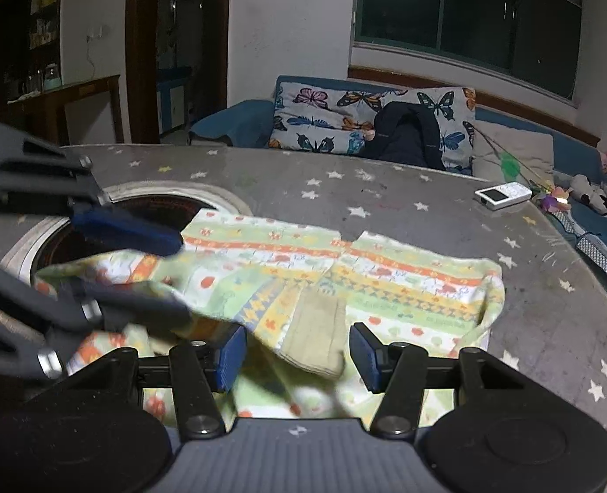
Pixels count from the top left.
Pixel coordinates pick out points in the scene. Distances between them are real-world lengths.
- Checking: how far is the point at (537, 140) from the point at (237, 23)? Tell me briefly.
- Best guess: 1.997 m.
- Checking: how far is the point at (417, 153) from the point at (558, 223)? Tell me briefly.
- Best guess: 0.772 m.
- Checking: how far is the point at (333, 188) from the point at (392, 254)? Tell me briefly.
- Best guess: 0.168 m.
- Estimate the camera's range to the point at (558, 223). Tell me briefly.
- Estimated at 1.185 m.
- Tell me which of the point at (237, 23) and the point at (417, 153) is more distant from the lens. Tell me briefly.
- The point at (237, 23) lies farther out.
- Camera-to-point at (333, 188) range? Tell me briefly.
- Looks like 0.450 m.
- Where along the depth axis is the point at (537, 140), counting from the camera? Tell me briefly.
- About 1.495 m from the camera.
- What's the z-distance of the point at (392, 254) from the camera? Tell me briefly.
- 0.316 m, roughly.
